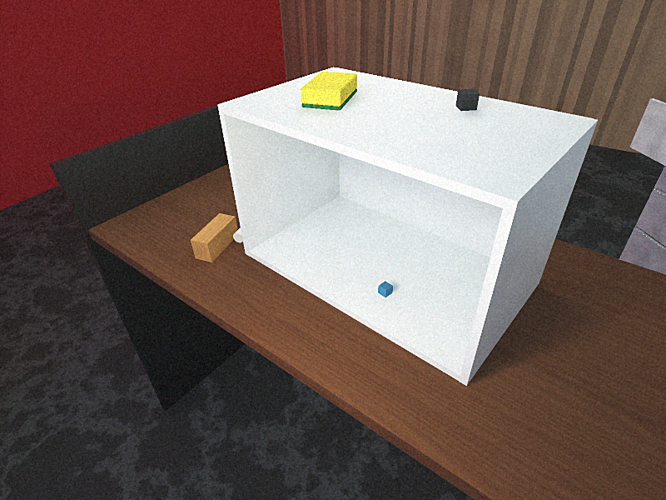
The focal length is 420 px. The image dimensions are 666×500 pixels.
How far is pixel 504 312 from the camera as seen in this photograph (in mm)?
630

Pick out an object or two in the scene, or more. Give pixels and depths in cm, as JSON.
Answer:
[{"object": "cube", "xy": [467, 99], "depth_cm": 64.1}, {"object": "block", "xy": [385, 289], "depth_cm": 74.6}, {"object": "sponge", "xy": [329, 91], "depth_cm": 65.2}]

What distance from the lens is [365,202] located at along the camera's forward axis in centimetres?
100.1

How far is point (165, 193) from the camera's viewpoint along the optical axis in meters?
1.11

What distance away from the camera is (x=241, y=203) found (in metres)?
0.81

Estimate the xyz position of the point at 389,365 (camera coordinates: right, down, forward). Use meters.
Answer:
(0.087, 0.179, 0.654)

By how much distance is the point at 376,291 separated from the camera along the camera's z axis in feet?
2.53

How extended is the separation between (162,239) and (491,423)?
2.443ft

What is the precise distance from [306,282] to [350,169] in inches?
12.83

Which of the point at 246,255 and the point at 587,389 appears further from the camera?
the point at 246,255

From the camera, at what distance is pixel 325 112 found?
26.05 inches

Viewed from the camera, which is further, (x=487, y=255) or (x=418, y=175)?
(x=487, y=255)

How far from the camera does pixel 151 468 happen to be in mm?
1256

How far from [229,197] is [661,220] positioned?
1492mm

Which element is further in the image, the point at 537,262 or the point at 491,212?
the point at 491,212

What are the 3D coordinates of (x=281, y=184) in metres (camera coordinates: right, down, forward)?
(-0.106, -0.136, 0.875)

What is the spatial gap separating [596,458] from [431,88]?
609 mm

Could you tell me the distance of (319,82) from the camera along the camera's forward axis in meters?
0.69
